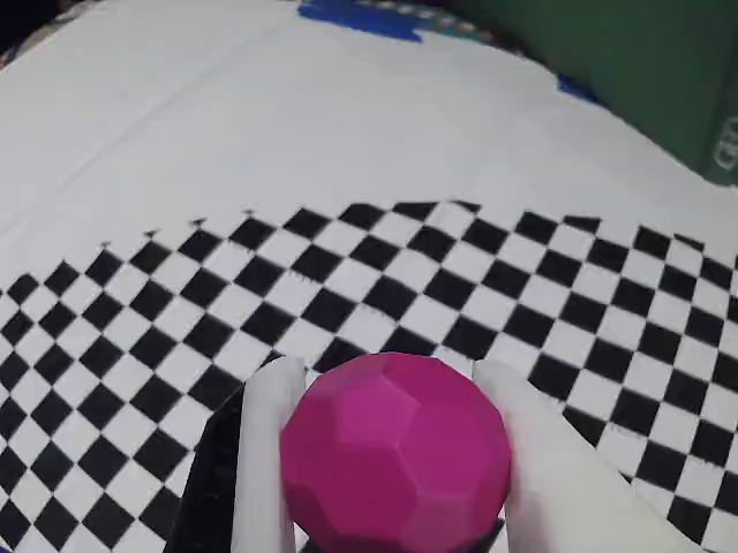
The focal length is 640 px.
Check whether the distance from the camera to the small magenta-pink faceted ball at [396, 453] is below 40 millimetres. no
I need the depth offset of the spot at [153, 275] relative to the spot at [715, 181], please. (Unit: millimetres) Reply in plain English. Depth difference is -56 millimetres.
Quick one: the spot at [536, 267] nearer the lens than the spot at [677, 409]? no
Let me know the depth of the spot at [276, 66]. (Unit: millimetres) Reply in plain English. It's about 423 millimetres away.
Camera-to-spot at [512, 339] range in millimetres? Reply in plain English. I'd estimate 276 millimetres.
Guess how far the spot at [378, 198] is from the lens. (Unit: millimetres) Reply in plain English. Its depth is about 332 millimetres.
